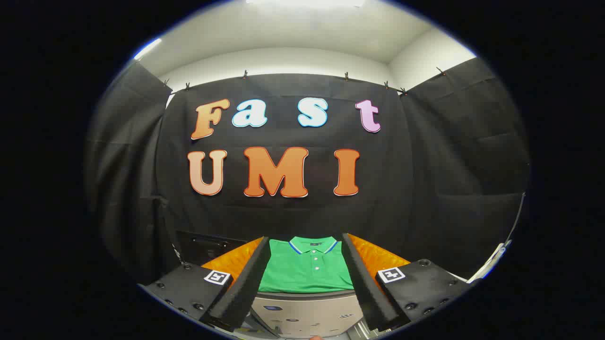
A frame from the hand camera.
distance camera point x=365, y=108
[m] Number only. 0.946
Tell me how far into the scene point x=278, y=83 sits, measured from the camera. [m] Number only. 0.910
From this vantage point, how far off is point x=238, y=151, in m? Number only. 0.835
What's the depth of point x=358, y=128 in this frame, in m? Number only. 0.922
What is the depth value of point x=391, y=105, in m? Number only. 0.985
Between point x=320, y=112 and point x=365, y=108, what's the distance, in m? Number only. 0.342
